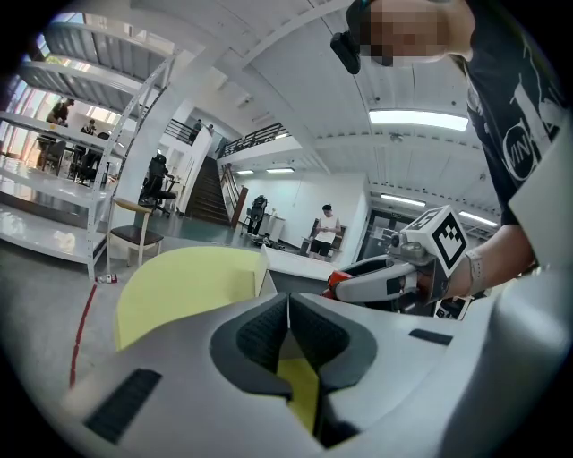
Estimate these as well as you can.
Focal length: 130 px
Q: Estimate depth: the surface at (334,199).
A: About 3.418 m.
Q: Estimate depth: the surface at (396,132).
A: About 1.542 m.
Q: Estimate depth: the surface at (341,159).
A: About 2.981 m.
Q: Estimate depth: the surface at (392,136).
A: About 1.363 m.
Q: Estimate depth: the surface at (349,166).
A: About 3.151 m.
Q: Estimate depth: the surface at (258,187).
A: About 5.088 m.
